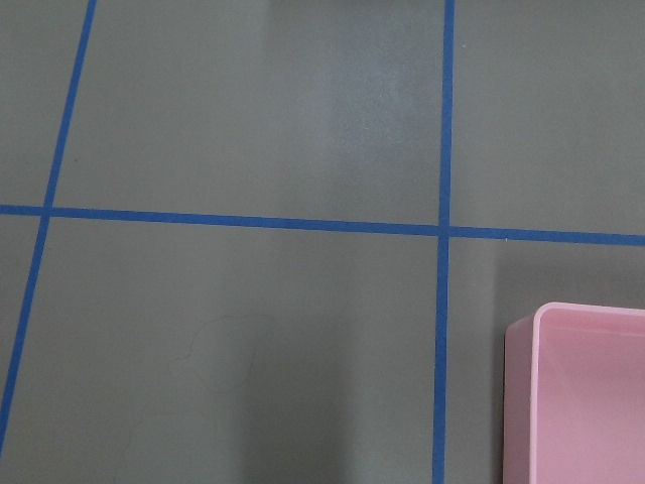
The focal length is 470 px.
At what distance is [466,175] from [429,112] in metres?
0.07

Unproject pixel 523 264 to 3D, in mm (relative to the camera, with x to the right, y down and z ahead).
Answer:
(184, 22, 429)

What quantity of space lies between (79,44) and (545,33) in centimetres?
50.4

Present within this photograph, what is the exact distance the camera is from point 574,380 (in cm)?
40.1

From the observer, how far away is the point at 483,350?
0.42 m

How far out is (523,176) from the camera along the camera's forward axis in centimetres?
44.6

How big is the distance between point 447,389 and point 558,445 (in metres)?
0.10

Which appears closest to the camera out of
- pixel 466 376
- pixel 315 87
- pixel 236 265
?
pixel 466 376

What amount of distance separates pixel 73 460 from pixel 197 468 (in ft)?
0.39

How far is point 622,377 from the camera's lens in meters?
0.40

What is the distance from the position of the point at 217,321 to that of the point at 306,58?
0.937 ft

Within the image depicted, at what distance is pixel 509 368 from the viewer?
15.29 inches

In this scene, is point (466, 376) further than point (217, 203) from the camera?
No

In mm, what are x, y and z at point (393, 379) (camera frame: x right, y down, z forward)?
(63, 125, 418)

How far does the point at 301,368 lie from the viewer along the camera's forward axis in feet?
1.40

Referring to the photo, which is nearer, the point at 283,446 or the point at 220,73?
the point at 283,446

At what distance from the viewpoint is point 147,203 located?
1.558ft

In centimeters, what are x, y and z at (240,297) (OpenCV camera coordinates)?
(-8.0, 5.5, 44.6)

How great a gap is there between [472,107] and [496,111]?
0.02 meters

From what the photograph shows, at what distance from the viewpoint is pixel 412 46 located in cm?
48.5

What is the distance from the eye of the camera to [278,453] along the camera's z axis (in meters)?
0.41

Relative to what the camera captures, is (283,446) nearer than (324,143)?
Yes

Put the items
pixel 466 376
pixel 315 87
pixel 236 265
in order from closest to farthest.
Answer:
1. pixel 466 376
2. pixel 236 265
3. pixel 315 87
